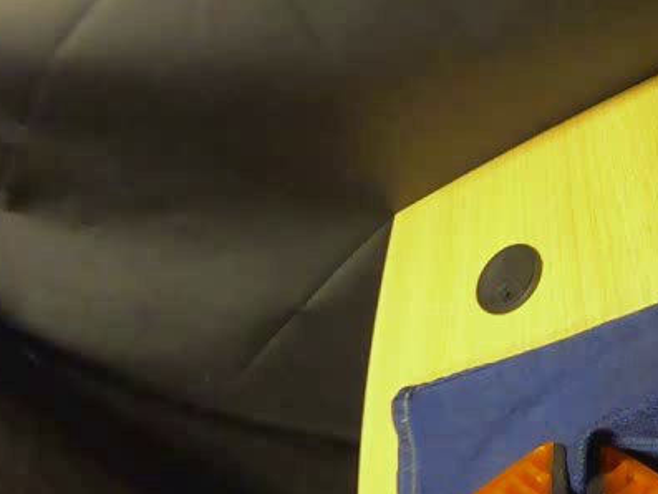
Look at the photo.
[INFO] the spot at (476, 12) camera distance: 306 mm
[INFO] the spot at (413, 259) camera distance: 422 mm
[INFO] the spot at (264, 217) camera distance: 494 mm
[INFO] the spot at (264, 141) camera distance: 433 mm
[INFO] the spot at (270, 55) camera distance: 364 mm
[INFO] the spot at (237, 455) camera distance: 657 mm
